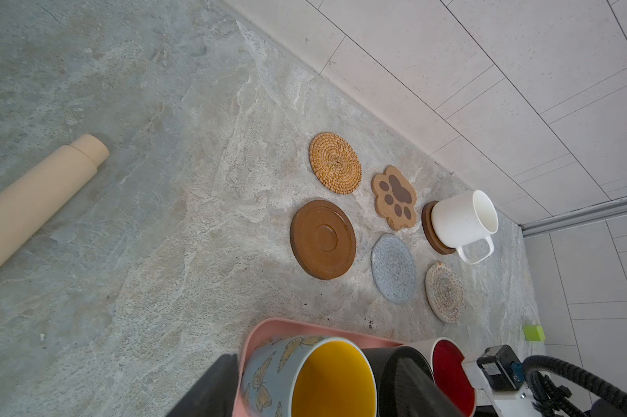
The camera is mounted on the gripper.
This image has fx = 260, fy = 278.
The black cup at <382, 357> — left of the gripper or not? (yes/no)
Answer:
No
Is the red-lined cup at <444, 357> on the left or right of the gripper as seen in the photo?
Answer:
right
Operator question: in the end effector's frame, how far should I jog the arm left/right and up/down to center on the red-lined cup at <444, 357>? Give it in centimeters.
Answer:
17.8 to the right / 23.1 down
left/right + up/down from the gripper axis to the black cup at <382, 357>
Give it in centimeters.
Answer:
6.8 to the right / 14.7 down
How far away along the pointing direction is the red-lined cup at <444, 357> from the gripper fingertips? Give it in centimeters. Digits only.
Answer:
17.5
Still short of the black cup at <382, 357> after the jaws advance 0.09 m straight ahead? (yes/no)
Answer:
Yes
